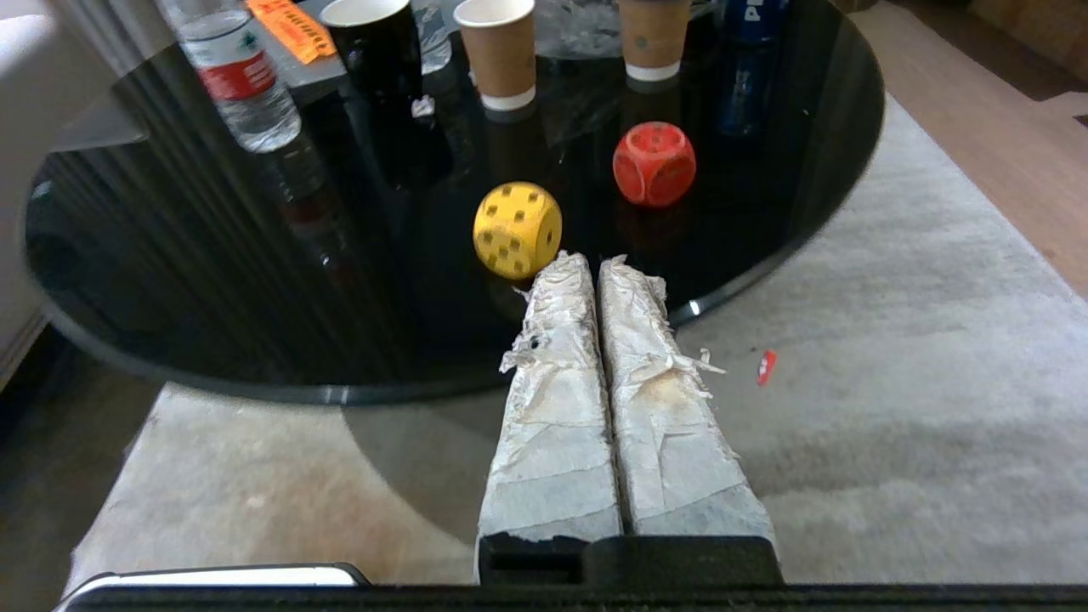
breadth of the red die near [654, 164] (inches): 2.6
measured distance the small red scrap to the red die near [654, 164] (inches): 20.9
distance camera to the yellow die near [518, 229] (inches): 14.9
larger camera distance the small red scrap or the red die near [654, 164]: small red scrap
